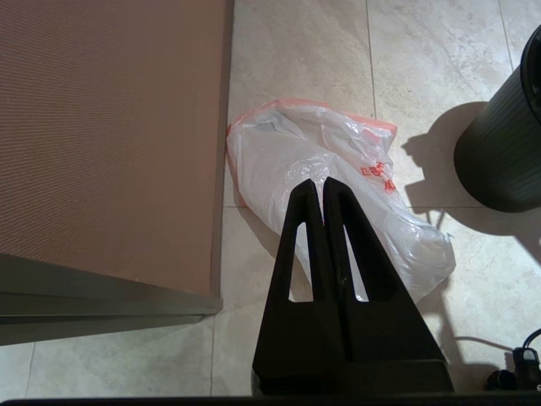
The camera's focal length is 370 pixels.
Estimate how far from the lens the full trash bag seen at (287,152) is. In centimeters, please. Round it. ~65cm
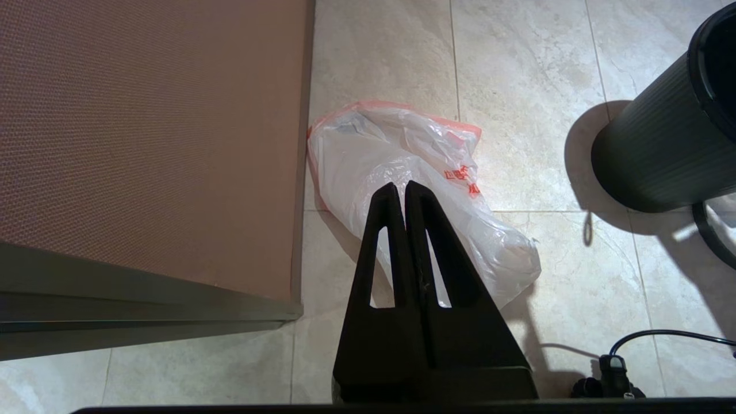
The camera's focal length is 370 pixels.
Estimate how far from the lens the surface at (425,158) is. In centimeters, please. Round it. ~65cm
